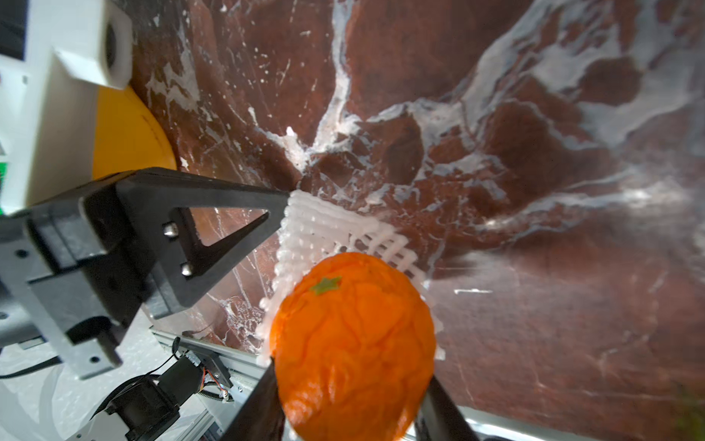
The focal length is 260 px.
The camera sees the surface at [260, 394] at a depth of 0.065 m.
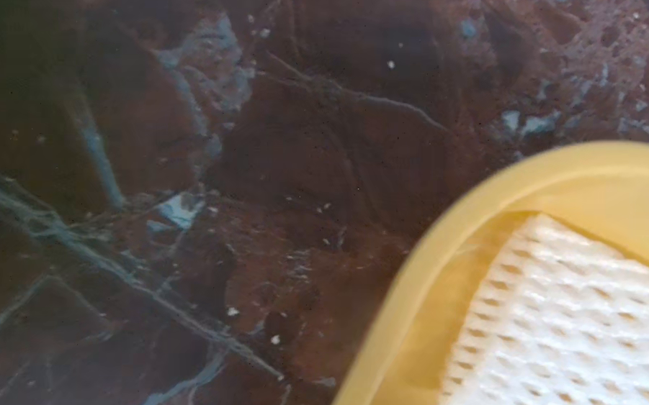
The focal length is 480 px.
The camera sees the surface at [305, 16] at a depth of 0.158 m.
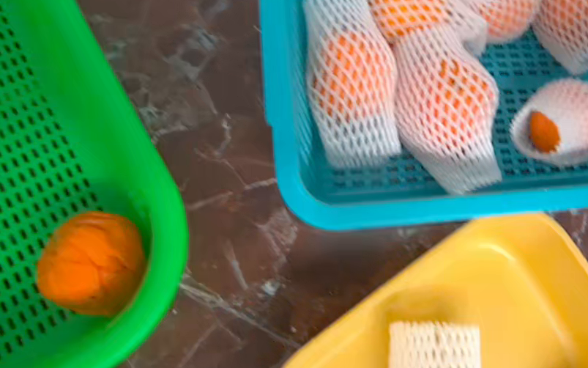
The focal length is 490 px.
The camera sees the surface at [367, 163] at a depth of 0.366 m.
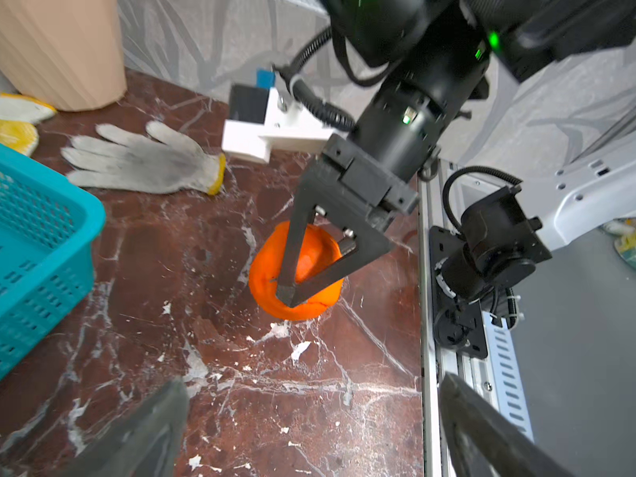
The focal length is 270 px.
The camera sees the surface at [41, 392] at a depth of 0.234 m.
